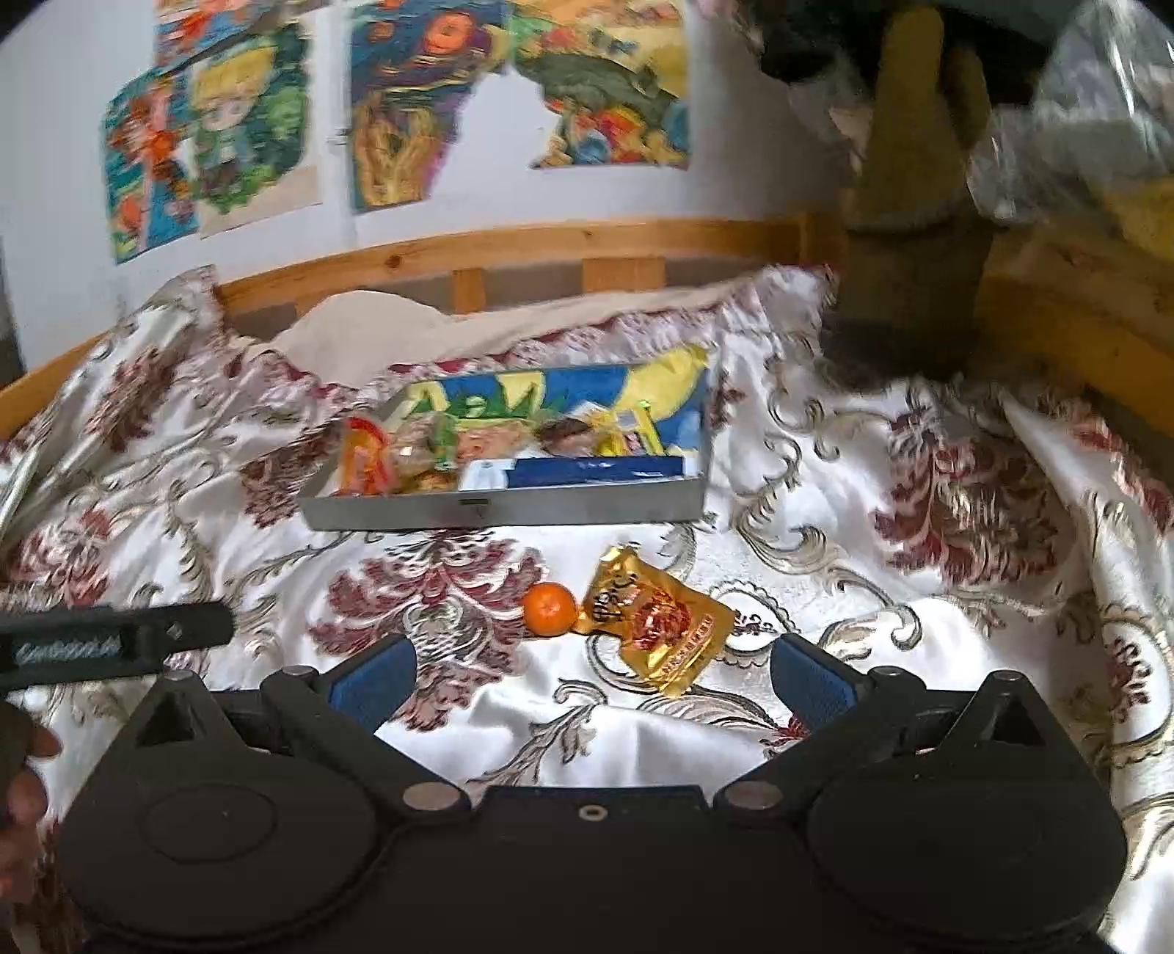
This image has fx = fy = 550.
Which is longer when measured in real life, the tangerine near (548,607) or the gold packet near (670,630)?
gold packet
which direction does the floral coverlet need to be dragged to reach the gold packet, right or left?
left
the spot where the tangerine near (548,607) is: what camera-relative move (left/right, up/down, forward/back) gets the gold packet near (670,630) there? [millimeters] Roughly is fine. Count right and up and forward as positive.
-69, 9, 20
